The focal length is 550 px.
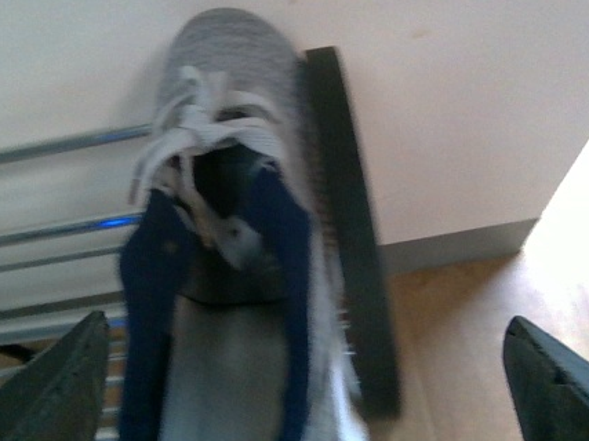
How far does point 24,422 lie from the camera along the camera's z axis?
69 millimetres

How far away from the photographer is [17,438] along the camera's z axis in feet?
0.219

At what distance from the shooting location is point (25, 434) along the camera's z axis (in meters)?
0.069

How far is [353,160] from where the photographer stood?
234 mm

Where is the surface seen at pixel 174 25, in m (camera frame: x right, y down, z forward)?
(-0.067, -0.109, 0.301)

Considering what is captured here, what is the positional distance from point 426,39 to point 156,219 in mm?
224

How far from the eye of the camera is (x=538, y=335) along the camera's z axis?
0.305 feet

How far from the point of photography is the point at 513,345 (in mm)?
99

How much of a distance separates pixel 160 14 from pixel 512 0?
8.07 inches

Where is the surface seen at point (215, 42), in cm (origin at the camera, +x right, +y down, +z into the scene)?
(-3.9, -8.9, 27.1)

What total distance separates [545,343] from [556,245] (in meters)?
0.754

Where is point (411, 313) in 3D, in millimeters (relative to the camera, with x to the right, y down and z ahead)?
(158, 126, 757)

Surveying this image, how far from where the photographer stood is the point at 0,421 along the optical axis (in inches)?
2.69

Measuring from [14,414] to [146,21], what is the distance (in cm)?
26.7

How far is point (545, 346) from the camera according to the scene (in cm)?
9.0

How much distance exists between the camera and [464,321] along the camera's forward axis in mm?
743
